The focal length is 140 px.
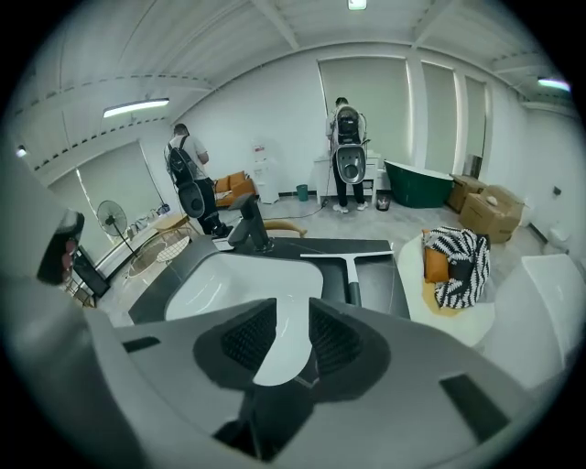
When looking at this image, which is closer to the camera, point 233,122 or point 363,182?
point 363,182

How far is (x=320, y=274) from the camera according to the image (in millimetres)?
336

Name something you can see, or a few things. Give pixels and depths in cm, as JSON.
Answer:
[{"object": "black counter", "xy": [377, 270], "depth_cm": 29.8}, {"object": "squeegee", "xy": [352, 274], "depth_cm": 27.8}, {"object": "white sink", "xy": [229, 280], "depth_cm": 44.8}]

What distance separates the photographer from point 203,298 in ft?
1.246

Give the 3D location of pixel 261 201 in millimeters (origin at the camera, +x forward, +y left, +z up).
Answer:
(2885, 664, 671)

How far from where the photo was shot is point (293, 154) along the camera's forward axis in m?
2.422

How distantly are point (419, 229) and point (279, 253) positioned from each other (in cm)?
183.2

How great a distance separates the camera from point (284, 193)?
2.935 m

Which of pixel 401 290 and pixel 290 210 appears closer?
pixel 401 290

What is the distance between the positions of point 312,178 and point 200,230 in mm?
2389

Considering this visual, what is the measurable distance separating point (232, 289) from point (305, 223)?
5.210 feet

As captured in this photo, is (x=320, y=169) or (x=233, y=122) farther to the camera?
(x=233, y=122)

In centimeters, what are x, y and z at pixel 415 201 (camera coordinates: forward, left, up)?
(164.8, -184.1, 46.9)

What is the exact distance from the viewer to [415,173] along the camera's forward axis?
1.436m

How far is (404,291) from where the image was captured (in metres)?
0.236

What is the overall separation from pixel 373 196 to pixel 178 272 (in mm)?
2402

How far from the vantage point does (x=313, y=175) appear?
2566 millimetres

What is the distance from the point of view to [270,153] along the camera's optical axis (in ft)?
8.173
